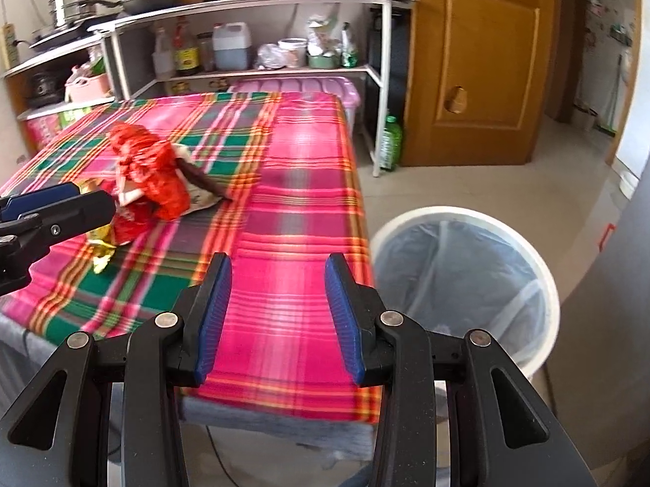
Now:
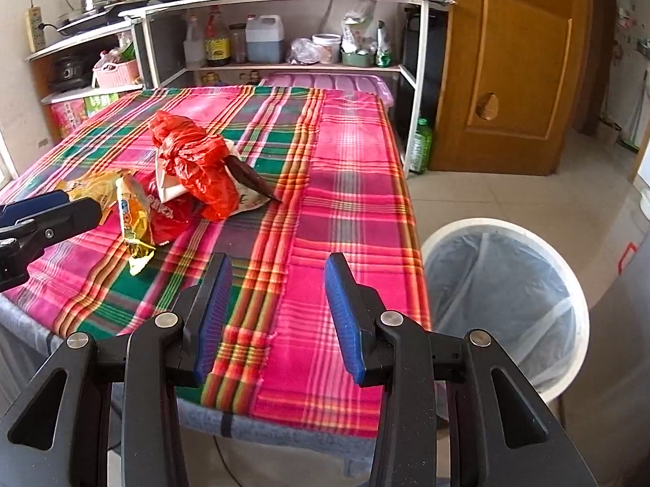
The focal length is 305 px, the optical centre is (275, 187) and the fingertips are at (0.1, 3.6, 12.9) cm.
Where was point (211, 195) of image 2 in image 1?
[163, 196]
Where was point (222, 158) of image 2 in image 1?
[172, 161]
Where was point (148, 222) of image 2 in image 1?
[111, 225]
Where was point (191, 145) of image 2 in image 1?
[143, 150]
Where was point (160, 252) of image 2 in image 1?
[120, 251]
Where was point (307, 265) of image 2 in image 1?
[254, 257]
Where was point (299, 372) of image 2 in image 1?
[243, 355]
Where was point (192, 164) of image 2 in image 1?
[145, 168]
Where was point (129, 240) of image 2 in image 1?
[93, 242]
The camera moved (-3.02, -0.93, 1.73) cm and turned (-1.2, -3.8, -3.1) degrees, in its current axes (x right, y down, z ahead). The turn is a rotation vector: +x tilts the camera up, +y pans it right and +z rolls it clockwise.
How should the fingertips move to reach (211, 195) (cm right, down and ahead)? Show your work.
Same point in image 1: (163, 196)
Lens distortion: too large to triangulate
Estimated depth ≈ 25.2 cm
Right of the camera = (x - centre x) * depth / focal length = (211 - 275) * 25.2 / 305 = -5.3 cm
Down from the camera = (y - centre y) * depth / focal length = (195 - 187) * 25.2 / 305 = 0.7 cm
Offset = (right, down, depth) - fingertips = (-5.3, 0.7, 25.2) - (0.1, 3.6, 12.9) = (-5.4, -2.9, 12.3) cm
Between the fingers? no
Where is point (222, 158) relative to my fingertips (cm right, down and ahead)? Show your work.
Same point in image 1: (172, 161)
Lens distortion: too large to triangulate
Estimated depth ≈ 24.7 cm
Right of the camera = (x - centre x) * depth / focal length = (222 - 275) * 24.7 / 305 = -4.3 cm
Down from the camera = (y - centre y) * depth / focal length = (158 - 187) * 24.7 / 305 = -2.3 cm
Offset = (right, down, depth) - fingertips = (-4.3, -2.3, 24.7) - (0.1, 3.6, 12.9) = (-4.4, -5.9, 11.8) cm
Between the fingers? no
